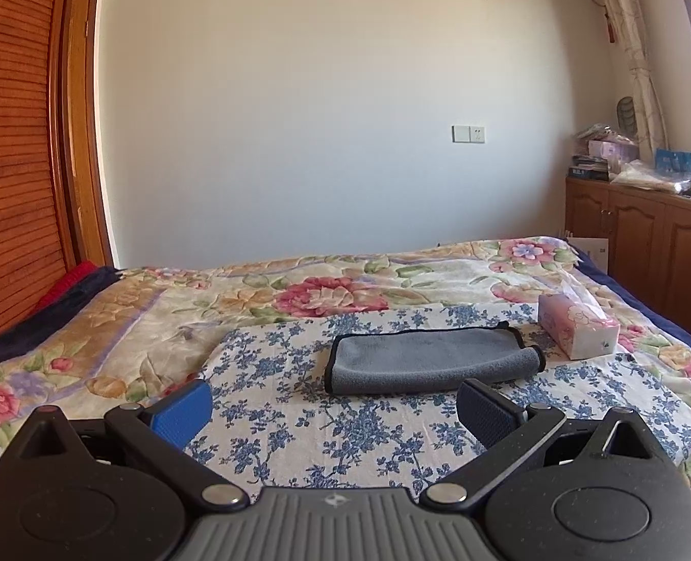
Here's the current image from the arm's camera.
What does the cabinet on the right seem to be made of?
It seems to be made of brown wood.
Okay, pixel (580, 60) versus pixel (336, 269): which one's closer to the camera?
pixel (336, 269)
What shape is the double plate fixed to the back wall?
A small, flat rectangle
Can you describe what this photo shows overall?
A two-jawed gripper with blue pads faces a bed in a room with a plain pale wall. Flowered coverings are spread over the bed, with a folded grey cloth and a tissue box on top. There is a slatted wooden door on the left and a wooden cabinet with items piled on it on the right.
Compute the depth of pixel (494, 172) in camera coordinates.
roughly 1807 millimeters
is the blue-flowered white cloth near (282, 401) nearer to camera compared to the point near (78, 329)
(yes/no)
yes
